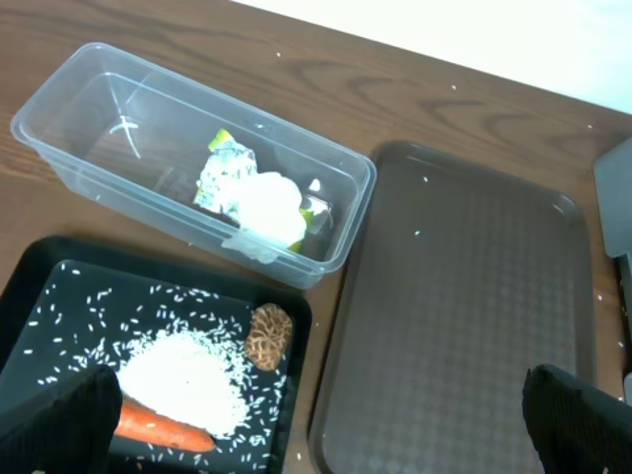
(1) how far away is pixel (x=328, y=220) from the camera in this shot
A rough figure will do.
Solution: Depth: 0.49 metres.
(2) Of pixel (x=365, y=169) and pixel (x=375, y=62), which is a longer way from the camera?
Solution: Pixel (x=375, y=62), it's more distant.
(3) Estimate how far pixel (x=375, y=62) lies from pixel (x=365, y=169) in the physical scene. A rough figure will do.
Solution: The distance is about 0.27 metres.
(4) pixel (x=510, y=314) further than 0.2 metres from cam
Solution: Yes
